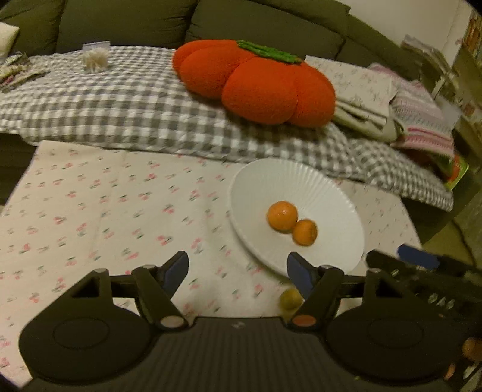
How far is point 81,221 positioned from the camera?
24.0 centimetres

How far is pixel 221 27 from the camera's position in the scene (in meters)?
0.62

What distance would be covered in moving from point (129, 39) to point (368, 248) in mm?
939

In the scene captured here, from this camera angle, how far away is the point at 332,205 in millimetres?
350

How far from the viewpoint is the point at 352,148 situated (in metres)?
0.50

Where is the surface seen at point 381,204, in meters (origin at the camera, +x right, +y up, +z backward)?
(0.321, -0.003, -0.426)

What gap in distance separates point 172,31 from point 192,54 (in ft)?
1.52

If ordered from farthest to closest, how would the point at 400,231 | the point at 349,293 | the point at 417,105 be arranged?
the point at 417,105, the point at 400,231, the point at 349,293

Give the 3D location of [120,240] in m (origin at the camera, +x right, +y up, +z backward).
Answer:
(-0.143, -0.045, -0.245)

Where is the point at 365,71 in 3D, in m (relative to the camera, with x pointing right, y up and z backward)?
(0.421, 0.434, -0.555)

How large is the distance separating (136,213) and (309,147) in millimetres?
336

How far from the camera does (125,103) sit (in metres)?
0.33

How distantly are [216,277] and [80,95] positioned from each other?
15.60 inches

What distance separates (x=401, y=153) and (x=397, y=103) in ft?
0.55

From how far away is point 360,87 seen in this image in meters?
0.54

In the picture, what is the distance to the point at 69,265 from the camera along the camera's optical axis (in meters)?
0.20

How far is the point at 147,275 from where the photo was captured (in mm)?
92

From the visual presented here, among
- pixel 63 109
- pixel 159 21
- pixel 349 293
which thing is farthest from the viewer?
pixel 159 21

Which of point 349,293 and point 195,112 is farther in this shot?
point 195,112

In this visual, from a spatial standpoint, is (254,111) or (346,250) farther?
(254,111)

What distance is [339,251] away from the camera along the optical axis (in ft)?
0.96

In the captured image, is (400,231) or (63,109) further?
(400,231)

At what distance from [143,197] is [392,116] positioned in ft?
2.24
